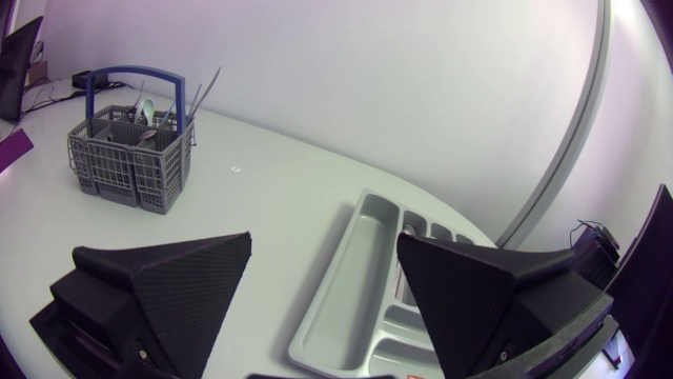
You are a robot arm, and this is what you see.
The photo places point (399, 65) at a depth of 24 inches.
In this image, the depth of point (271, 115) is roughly 28 inches.
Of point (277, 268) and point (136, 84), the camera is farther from point (136, 84).
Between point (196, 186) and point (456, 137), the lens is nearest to point (196, 186).
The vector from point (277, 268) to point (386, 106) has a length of 21 inches.
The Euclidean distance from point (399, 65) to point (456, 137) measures 11 inches.
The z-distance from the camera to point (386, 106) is 26 inches.
